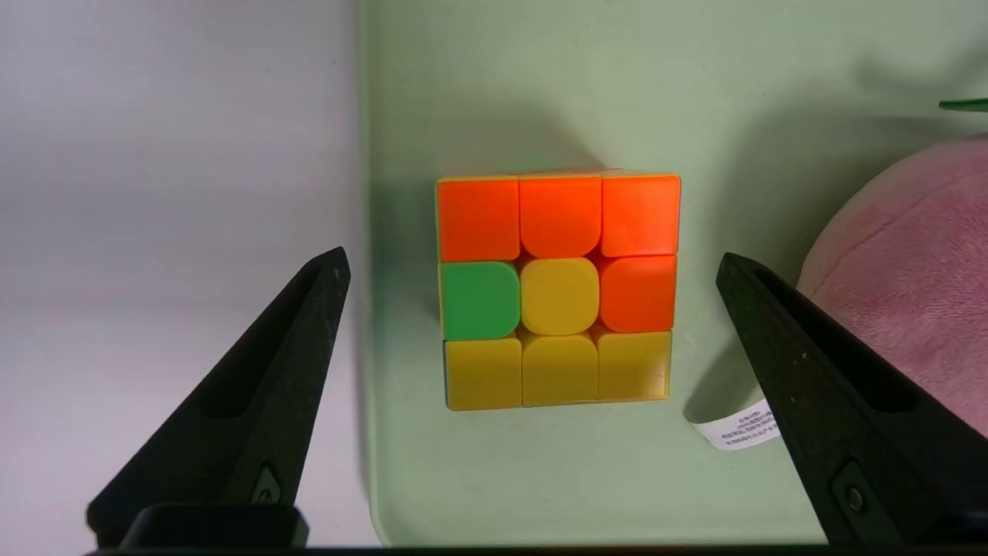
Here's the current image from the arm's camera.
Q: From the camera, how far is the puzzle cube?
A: Approximately 11.7 cm
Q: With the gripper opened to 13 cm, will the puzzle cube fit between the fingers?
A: Yes
